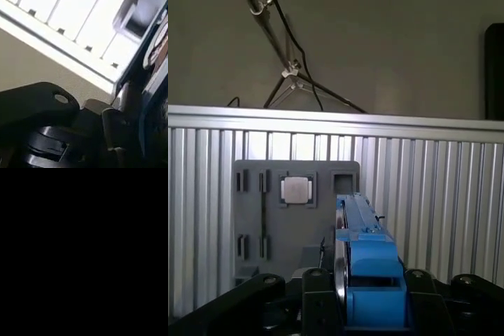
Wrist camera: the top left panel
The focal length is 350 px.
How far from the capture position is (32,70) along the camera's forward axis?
1.431 meters

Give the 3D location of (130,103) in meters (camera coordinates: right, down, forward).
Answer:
(0.020, 0.009, 0.148)

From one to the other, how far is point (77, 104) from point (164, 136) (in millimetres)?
32

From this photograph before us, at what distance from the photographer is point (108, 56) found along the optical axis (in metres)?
0.470

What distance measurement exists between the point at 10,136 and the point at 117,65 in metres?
0.387

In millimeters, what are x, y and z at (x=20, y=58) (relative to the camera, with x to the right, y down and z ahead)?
(-238, -92, 1421)

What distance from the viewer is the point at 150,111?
139 mm

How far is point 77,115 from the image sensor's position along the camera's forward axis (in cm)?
11.9

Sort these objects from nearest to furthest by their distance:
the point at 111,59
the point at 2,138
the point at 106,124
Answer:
1. the point at 2,138
2. the point at 106,124
3. the point at 111,59

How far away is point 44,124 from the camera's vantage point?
10.4 centimetres

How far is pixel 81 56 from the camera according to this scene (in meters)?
0.478

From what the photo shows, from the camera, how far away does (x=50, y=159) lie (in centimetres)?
10.9

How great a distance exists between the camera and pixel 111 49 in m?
0.465

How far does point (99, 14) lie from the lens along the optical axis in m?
0.452

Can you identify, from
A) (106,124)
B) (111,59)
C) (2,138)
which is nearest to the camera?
(2,138)

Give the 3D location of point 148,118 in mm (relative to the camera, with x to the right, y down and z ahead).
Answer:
(26, 14, 137)

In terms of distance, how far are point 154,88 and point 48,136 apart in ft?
0.185

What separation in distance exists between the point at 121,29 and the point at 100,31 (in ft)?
0.096

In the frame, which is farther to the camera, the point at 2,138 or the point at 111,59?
the point at 111,59

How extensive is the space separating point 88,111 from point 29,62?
1312mm
